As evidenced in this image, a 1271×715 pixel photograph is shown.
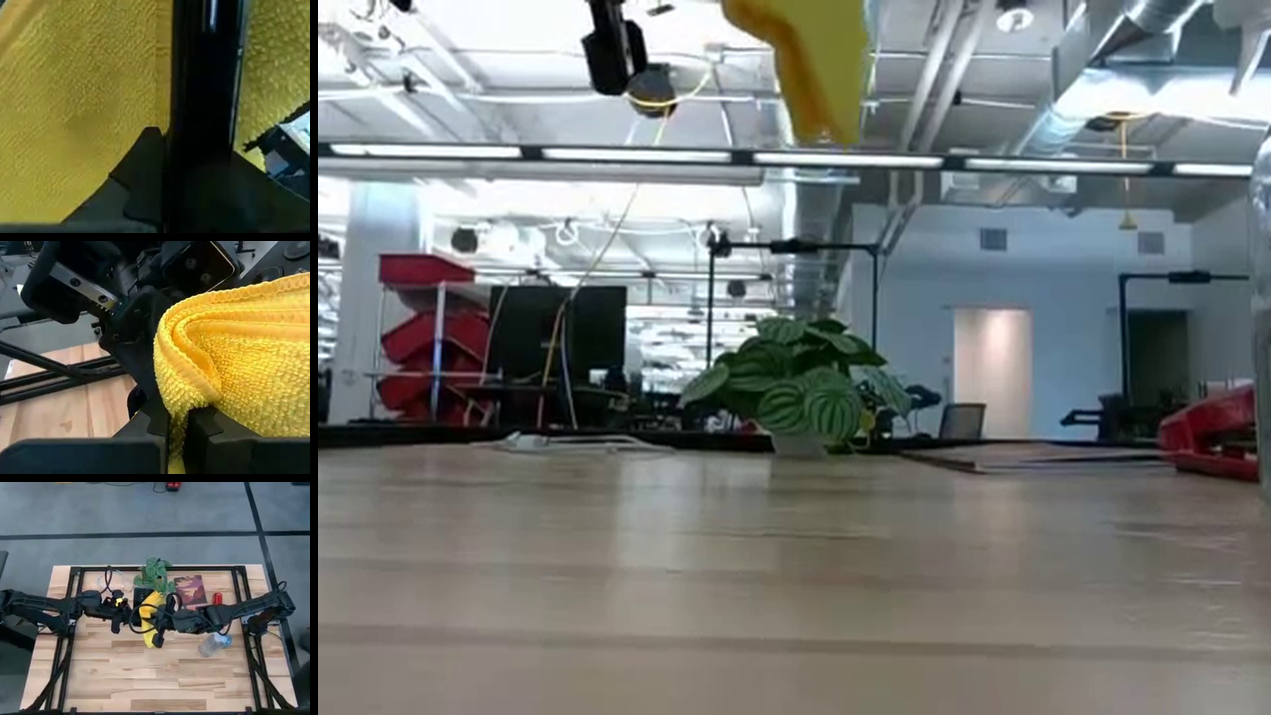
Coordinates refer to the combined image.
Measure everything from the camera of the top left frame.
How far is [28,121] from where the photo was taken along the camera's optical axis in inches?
5.65

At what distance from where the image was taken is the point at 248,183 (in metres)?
0.074

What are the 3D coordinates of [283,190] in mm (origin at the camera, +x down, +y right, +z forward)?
(13, 23, 72)

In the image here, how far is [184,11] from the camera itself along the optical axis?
0.265 ft

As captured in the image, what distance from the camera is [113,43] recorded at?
126 millimetres

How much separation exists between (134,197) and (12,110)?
0.294 feet

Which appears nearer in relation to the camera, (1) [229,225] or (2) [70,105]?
(1) [229,225]

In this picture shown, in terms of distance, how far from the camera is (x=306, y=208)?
0.066m

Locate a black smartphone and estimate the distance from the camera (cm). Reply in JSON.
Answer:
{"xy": [211, 19], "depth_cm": 8.1}

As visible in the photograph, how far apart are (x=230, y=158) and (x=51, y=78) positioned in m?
0.076

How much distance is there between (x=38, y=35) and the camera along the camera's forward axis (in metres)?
0.127

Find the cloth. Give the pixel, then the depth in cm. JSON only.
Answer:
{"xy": [83, 68], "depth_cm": 13.3}

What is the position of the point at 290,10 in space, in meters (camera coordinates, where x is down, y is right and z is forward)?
(-0.028, 0.035, 0.100)

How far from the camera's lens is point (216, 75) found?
0.086 metres

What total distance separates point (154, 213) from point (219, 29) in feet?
0.134

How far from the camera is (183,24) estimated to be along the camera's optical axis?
3.22 inches

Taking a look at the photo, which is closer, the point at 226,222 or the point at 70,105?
the point at 226,222
